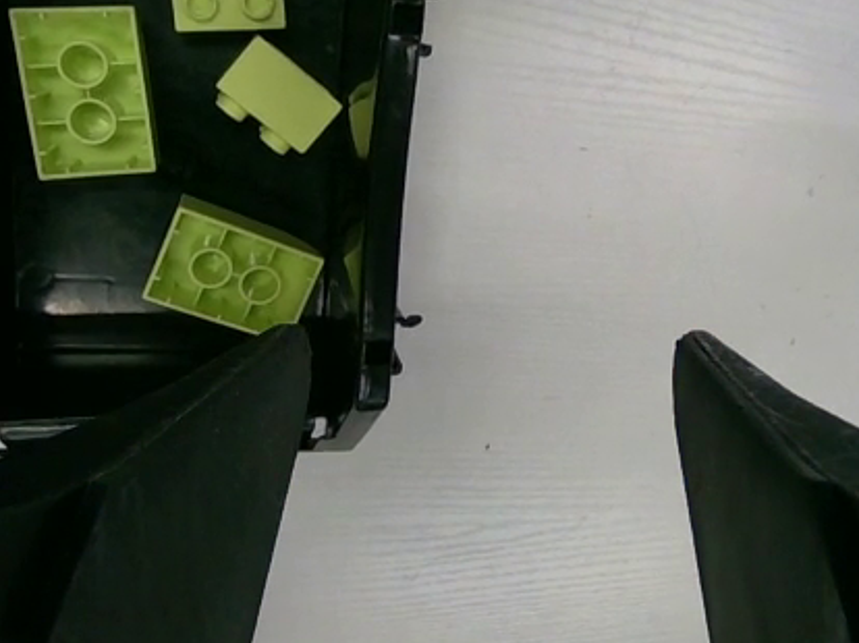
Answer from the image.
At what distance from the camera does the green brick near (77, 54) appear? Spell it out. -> Nine inches.
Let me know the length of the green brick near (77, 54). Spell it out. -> Two inches.
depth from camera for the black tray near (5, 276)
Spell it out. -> Ten inches.
